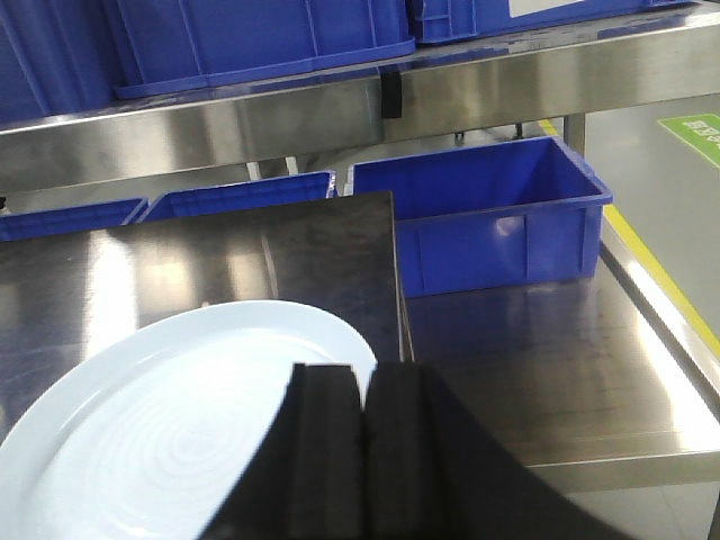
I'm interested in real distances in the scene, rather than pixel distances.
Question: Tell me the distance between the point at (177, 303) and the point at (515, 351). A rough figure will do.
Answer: About 26 inches.

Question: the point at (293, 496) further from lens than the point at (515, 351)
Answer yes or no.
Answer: No.

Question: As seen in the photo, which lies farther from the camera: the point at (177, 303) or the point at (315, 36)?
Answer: The point at (315, 36).

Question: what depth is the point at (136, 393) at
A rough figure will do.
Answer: About 13 inches.

